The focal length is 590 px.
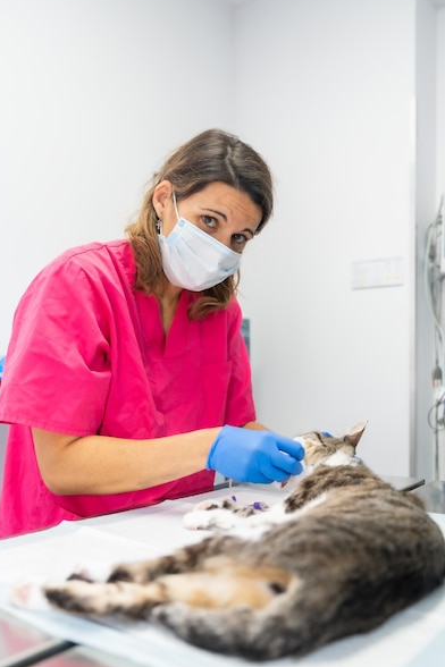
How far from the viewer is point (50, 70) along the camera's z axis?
2311 mm

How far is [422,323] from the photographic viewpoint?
2672mm

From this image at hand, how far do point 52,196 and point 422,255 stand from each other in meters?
1.63

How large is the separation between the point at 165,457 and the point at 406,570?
572mm

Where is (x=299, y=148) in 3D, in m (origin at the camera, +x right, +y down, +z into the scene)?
(0.39, -0.94, 2.98)

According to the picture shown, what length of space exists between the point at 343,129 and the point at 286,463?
2107 millimetres

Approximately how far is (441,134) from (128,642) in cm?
279

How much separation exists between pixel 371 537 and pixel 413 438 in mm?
2024

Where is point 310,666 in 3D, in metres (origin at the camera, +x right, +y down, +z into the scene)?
(0.08, 0.32, 0.55)

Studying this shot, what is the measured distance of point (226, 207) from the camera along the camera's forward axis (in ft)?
4.43

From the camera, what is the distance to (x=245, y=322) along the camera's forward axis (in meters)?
3.02

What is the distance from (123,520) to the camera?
1105 millimetres

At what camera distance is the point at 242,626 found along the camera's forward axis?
54 centimetres

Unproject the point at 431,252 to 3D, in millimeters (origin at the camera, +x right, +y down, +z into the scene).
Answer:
(952, -369, 2661)

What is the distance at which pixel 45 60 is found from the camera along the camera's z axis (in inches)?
90.2

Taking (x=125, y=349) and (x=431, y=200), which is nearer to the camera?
(x=125, y=349)

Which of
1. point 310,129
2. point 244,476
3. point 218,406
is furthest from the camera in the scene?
point 310,129

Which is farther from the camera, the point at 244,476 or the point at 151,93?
the point at 151,93

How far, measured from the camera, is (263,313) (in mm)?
3097

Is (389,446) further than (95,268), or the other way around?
(389,446)

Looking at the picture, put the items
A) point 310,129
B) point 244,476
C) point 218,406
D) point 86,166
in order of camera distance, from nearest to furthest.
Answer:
point 244,476 → point 218,406 → point 86,166 → point 310,129

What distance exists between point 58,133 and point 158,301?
1.26m

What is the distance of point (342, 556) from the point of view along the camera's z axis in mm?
613
